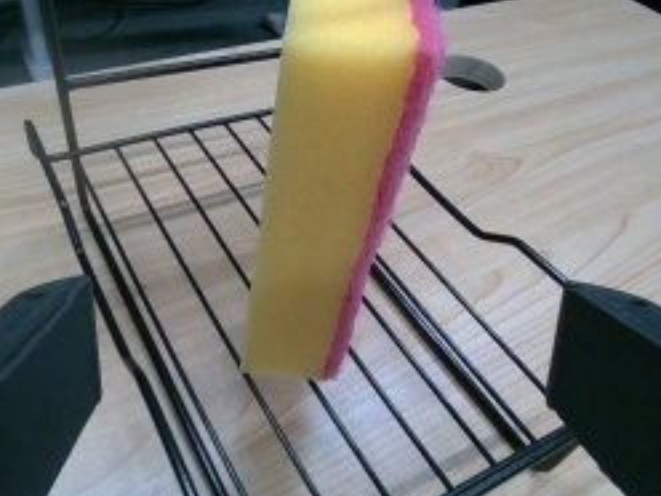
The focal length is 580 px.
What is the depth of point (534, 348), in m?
0.25
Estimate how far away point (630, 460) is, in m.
0.08
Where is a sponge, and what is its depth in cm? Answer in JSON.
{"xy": [363, 41], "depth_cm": 10.4}
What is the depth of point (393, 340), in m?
0.23
